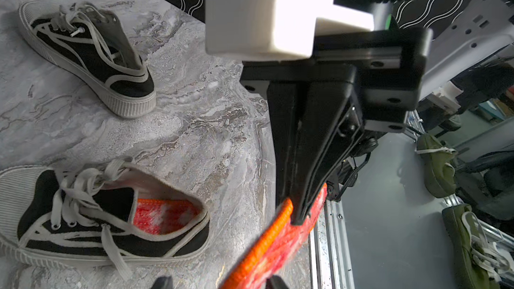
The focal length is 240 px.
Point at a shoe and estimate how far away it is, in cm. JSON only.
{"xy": [78, 37], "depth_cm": 33.4}
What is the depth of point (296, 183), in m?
0.15
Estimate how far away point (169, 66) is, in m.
0.49
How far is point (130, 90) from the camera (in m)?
0.35
